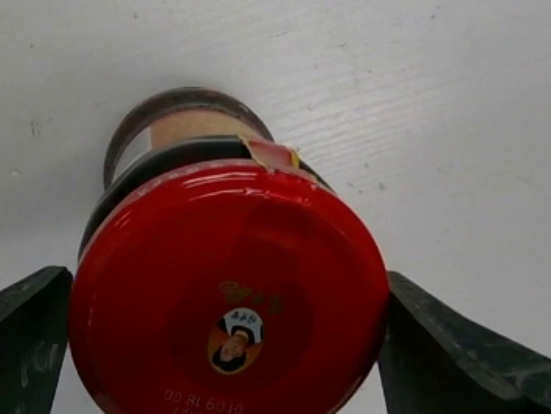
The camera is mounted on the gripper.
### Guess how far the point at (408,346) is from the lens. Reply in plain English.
The point at (408,346) lies at roughly 11.5 centimeters from the camera.

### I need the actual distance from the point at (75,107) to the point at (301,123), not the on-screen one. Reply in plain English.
The real-world distance between the point at (75,107) and the point at (301,123) is approximately 9.0 centimeters.

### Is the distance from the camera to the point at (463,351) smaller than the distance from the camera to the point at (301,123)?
yes

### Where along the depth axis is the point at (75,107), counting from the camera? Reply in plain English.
The distance from the camera to the point at (75,107) comes out to 23.0 centimeters.

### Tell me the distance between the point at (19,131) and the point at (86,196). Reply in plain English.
In the real scene, the point at (19,131) and the point at (86,196) are separated by 3.6 centimeters, point to point.

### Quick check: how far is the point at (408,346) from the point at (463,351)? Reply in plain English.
From the point at (408,346) to the point at (463,351) it is 2.2 centimeters.

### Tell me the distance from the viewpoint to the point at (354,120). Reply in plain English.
The point at (354,120) sits 25.5 centimeters from the camera.

